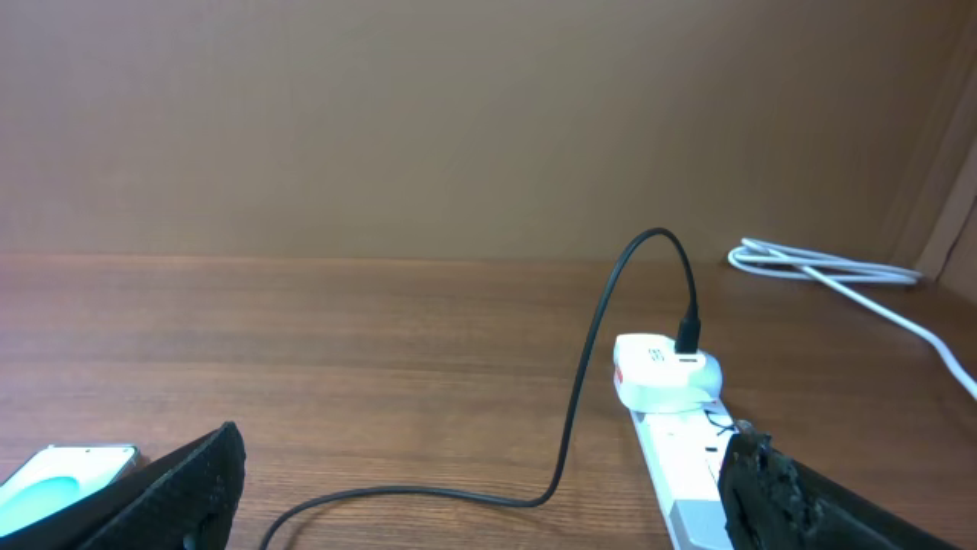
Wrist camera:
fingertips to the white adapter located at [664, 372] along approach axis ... 21.0 cm
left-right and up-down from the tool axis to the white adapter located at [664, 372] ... right 12.3 cm; down 13.1 cm
